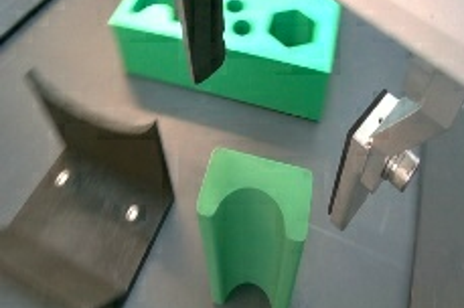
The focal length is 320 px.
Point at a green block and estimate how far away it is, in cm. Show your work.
Position in the image: (252, 211)
Endpoints: (198, 222), (303, 248)
Apparent size = √((303 - 198)² + (248 - 222)²) = 108 px
Physical size ≈ 5.7 cm
Distance from the camera = focal length · physical size / apparent size = 320 · 5.7 / 108 = 16.9 cm
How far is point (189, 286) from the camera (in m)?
0.25
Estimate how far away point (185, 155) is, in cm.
31.4
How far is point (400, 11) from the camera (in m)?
0.07
